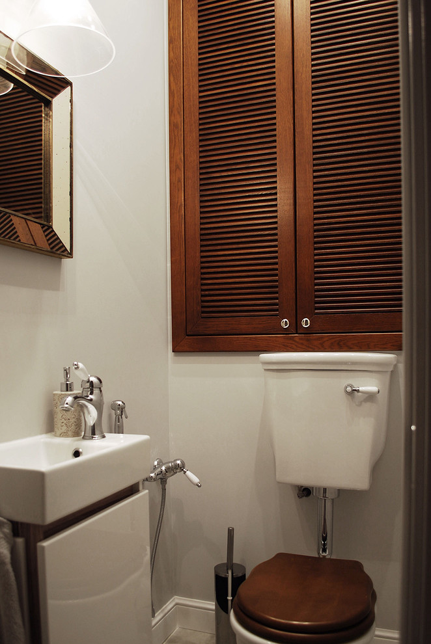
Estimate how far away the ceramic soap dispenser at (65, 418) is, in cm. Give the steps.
Edges: (65, 366), (68, 437)
Physical size parallel to the image plane ≈ 17.7 cm
Size in the image = sqrt((68 - 65)^2 + (437 - 366)^2) = 71 px
Focal length ≈ 510 px
Distance = focal length * physical size / size in the image = 510 * 17.7 / 71 = 127.1 cm
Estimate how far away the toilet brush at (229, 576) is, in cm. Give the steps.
Edges: (230, 527), (228, 615)
Physical size parallel to the image plane ≈ 28.7 cm
Size in the image = sqrt((230 - 228)^2 + (615 - 527)^2) = 88 px
Distance = focal length * physical size / size in the image = 510 * 28.7 / 88 = 166.3 cm
